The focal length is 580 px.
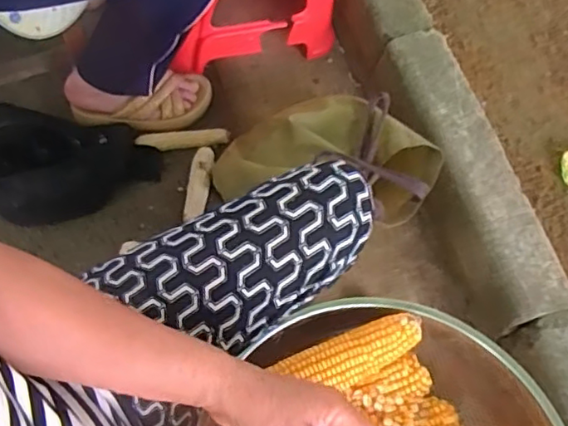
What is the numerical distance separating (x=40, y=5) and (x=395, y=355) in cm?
59.6

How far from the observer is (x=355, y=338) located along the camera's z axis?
0.51 metres

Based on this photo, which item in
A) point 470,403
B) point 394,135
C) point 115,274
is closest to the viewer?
point 115,274

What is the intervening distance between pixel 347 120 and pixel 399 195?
5.59 inches

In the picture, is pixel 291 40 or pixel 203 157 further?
pixel 291 40

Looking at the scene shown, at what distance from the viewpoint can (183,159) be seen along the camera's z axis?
0.98 metres

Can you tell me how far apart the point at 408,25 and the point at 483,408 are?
672 millimetres

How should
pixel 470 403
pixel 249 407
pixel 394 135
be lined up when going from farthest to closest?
pixel 394 135
pixel 470 403
pixel 249 407

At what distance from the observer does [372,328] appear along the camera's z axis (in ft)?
1.70

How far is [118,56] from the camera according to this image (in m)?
0.86

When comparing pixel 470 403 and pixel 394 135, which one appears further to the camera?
pixel 394 135

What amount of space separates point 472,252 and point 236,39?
52.2 cm

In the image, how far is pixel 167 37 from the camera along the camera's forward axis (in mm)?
823

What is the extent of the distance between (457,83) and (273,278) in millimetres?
637

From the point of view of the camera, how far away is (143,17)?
2.554 ft

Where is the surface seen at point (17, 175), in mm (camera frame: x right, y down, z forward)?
(-411, -59, 845)

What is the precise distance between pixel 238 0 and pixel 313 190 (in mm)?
777

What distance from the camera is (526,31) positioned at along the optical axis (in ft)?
3.90

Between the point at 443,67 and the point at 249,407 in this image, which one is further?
the point at 443,67

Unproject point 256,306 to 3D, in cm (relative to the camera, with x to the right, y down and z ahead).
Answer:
(-2.4, 7.7, 46.8)

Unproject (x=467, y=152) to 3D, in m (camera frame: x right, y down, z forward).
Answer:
(0.271, -0.088, 0.938)

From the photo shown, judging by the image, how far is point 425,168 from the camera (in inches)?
34.41

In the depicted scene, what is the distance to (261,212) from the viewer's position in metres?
0.49
